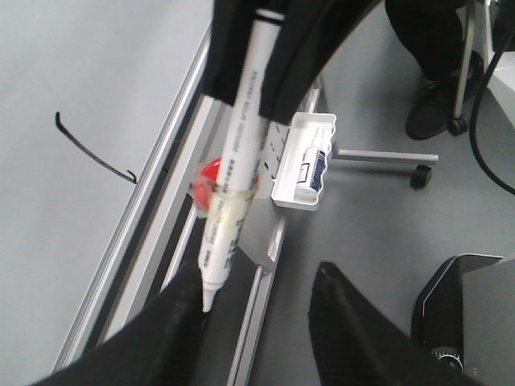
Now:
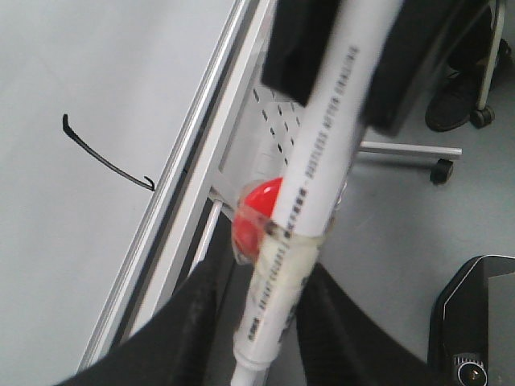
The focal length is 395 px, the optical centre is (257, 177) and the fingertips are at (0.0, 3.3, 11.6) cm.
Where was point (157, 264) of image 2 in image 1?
[137, 257]
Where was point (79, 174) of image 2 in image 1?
[69, 164]
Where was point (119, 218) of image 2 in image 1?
[104, 206]
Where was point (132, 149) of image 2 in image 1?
[117, 146]
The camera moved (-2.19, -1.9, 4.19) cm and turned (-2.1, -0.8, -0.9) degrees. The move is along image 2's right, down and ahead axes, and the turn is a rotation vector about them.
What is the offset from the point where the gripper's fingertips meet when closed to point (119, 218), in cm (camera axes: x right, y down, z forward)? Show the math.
Same point in image 1: (104, 206)
Lens distortion: small
With the camera's turn undone = (104, 206) rotated by (2.1, 0.8, 0.9) degrees = (110, 189)
Shift in y = 189 − 218 = -29 px
Pixels from centre = 189 − 177 = 12 px
Depth = (focal length × move down − pixels from centre × move ahead) / shift = (395 × (-1.9) − 12 × 4.19) / (-29) = (-750.5 − 50.28) / (-29) = -800.78 / (-29) = 27.6 cm
Right of the camera = (x − centre x) × depth / focal length = (119 − 257) × 27.6 / 395 = -9.6 cm
Down from the camera = (y − centre y) × depth / focal length = (218 − 177) × 27.6 / 395 = 2.9 cm
Offset = (right, down, depth) − fingertips = (-9.6, 2.9, 27.6) − (0.0, 3.3, 11.6) = (-9.6, -0.4, 16.0) cm
Between the fingers? no
